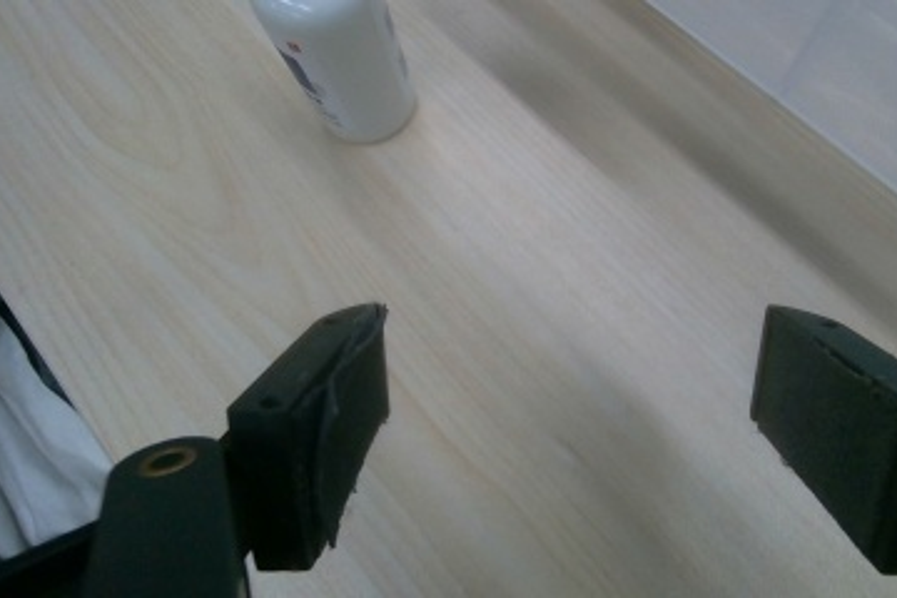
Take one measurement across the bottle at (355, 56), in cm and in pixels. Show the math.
Actual size ≈ 2.9 cm
Edge pixels: (296, 77), (400, 42)
Size in pixels = √((400 − 296)² + (77 − 42)²) = 110 px
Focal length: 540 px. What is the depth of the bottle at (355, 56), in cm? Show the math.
Distance = focal length × actual size / size in pixels = 540 × 2.9 / 110 = 14.2 cm
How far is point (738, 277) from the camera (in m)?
0.15
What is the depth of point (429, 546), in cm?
13.7
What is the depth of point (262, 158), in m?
0.17
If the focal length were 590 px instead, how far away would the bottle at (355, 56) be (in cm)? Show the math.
Distance = focal length × actual size / size in pixels = 590 × 2.9 / 110 = 15.6 cm
